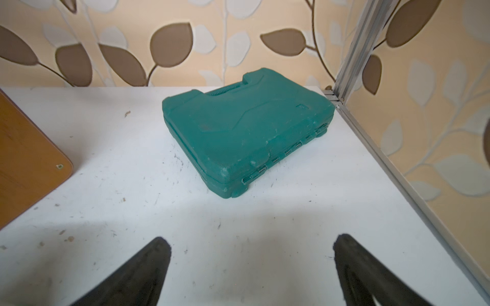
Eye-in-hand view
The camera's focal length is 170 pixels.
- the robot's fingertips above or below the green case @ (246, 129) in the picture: below
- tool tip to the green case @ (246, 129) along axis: 16.0 centimetres
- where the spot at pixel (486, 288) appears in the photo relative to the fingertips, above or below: below
